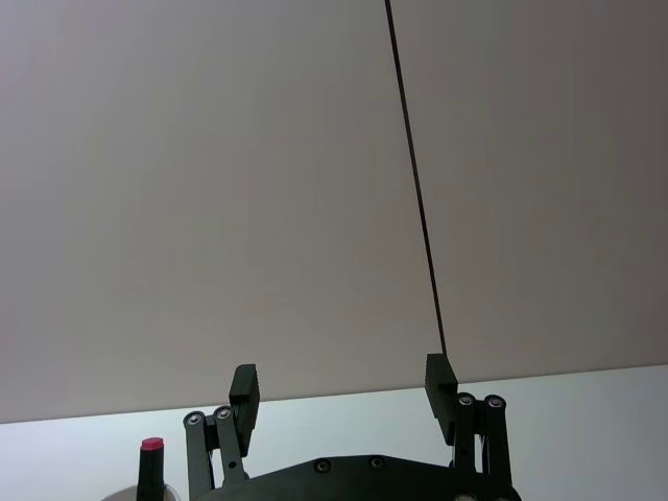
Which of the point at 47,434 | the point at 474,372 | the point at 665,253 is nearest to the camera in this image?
the point at 665,253

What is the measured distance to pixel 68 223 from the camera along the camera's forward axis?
47.4 centimetres

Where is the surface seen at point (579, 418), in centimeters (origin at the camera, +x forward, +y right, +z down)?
(40.5, 24.6, 16.6)

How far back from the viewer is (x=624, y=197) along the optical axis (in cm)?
37.2

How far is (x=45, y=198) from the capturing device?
46.4 cm

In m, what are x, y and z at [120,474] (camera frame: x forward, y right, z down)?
(0.472, -0.246, 0.260)

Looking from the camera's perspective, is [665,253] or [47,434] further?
[47,434]

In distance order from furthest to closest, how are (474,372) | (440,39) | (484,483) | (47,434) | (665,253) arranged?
1. (47,434)
2. (474,372)
3. (665,253)
4. (440,39)
5. (484,483)

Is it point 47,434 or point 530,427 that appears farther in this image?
point 47,434

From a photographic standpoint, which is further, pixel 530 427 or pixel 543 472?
pixel 530 427

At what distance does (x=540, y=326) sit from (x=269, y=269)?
0.982 ft

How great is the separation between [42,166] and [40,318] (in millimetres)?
213

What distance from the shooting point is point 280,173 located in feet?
1.359

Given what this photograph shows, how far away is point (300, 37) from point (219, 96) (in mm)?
95

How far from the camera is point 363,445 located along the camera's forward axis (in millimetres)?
434

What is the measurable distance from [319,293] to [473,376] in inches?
8.02

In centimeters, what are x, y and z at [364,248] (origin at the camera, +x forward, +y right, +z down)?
(43.3, 3.4, -0.2)

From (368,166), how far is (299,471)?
1.058ft

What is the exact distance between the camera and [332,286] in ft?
1.497

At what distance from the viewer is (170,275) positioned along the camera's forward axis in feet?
1.583

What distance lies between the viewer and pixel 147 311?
0.508 metres

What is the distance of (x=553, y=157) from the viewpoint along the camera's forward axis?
36.8 centimetres

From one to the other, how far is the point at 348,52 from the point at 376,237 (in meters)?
0.176
